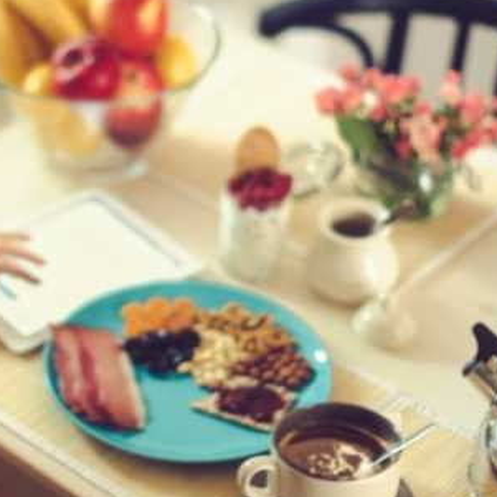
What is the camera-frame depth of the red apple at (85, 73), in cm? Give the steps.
Opposite edges: (51, 69), (121, 69)
Real span across the line of sight: about 8.6 cm
Span in the image = 121 - 51 = 70 px
Focal length: about 1580 px
Depth = focal length * real span / span in the image = 1580 * 8.6 / 70 = 194.1 cm
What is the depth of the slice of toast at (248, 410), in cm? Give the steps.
Opposite edges: (195, 401), (278, 423)
Real span across the line of sight: about 8.9 cm
Span in the image = sqrt((278 - 195)^2 + (423 - 401)^2) = 86 px
Depth = focal length * real span / span in the image = 1580 * 8.9 / 86 = 163.5 cm
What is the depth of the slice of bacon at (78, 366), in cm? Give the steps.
Opposite edges: (73, 325), (82, 417)
Real span across the line of sight: about 9.7 cm
Span in the image = sqrt((82 - 73)^2 + (417 - 325)^2) = 92 px
Depth = focal length * real span / span in the image = 1580 * 9.7 / 92 = 166.6 cm
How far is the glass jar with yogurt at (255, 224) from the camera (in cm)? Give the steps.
Opposite edges: (264, 166), (251, 282)
Real span across the line of sight: about 13.4 cm
Span in the image = sqrt((264 - 251)^2 + (282 - 166)^2) = 117 px
Depth = focal length * real span / span in the image = 1580 * 13.4 / 117 = 181.0 cm
